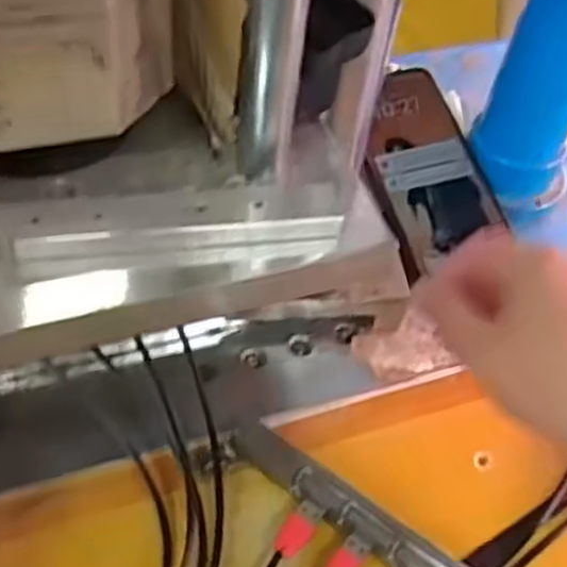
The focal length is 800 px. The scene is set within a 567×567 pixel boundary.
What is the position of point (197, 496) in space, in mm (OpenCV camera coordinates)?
(-42, 105, 390)

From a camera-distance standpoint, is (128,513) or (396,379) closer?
(128,513)

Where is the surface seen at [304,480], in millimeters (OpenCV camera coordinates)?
(11, 99, 397)

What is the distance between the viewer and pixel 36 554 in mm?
379

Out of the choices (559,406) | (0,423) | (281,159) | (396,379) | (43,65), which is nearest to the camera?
(43,65)

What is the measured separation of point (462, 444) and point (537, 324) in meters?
0.109

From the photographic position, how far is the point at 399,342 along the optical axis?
0.483 meters

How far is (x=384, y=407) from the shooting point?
1.447ft

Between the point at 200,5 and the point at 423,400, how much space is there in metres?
0.236

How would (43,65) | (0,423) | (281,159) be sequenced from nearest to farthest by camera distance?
(43,65) < (281,159) < (0,423)

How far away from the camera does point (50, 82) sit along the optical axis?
0.299m

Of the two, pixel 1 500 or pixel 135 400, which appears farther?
pixel 135 400

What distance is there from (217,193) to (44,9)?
121 mm

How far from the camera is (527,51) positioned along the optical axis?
49.8 centimetres

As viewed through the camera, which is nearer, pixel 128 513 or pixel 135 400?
pixel 128 513

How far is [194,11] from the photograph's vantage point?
36.2 centimetres

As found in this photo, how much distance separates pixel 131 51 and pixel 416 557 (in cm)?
26.2

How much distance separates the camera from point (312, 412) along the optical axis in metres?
0.437

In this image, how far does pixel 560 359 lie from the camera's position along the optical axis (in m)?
0.344

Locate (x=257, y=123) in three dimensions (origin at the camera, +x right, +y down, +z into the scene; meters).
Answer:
(-0.012, -0.072, 0.361)

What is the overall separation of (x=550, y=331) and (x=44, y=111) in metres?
0.230

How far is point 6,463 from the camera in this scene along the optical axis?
42.5cm

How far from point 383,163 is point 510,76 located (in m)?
0.097
